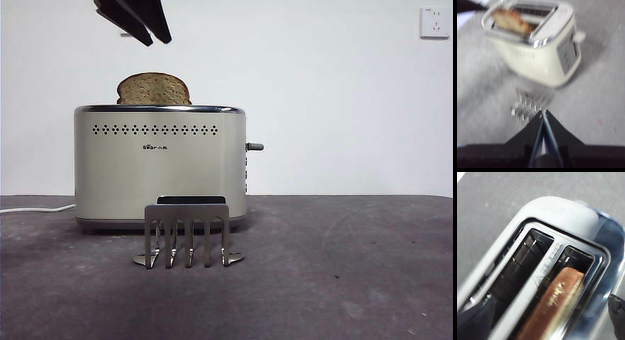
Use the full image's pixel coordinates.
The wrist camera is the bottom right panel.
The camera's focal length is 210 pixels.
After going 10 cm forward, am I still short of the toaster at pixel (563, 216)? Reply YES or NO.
YES
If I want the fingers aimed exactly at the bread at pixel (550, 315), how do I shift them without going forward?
Left: 0.1 cm / down: 3.3 cm
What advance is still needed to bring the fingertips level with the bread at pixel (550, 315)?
3.4 cm
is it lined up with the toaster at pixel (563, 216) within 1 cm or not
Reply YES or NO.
NO
